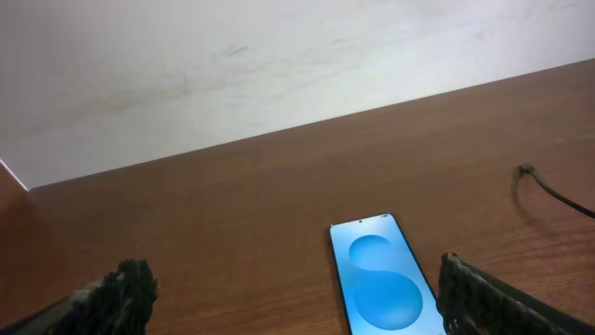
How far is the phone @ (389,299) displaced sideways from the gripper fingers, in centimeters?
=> 8 cm right or so.
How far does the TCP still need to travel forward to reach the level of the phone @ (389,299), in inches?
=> 4 in along the approach axis.
